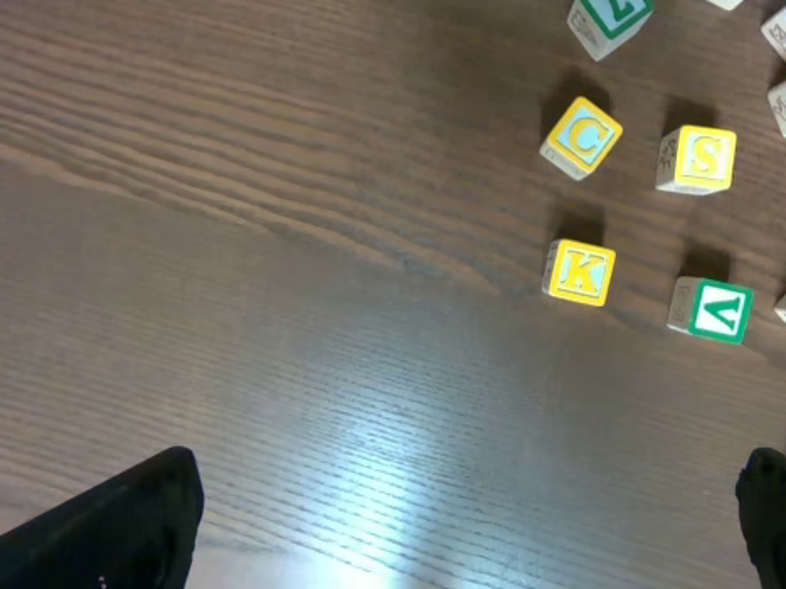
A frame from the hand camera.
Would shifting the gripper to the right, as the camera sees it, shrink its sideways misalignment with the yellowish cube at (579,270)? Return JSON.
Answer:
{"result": "yes"}
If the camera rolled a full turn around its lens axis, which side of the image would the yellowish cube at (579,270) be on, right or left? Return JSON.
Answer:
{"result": "right"}
